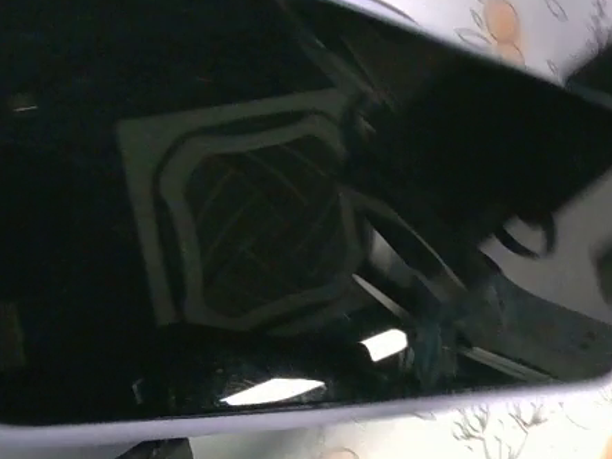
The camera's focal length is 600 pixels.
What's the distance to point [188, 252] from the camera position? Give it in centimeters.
10.0 centimeters

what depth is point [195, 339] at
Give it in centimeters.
10.0 centimeters

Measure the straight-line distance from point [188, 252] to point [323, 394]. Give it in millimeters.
36 millimeters

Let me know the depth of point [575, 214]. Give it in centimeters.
14.2 centimeters

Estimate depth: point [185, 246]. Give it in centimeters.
10.0 centimeters

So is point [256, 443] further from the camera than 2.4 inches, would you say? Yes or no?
yes

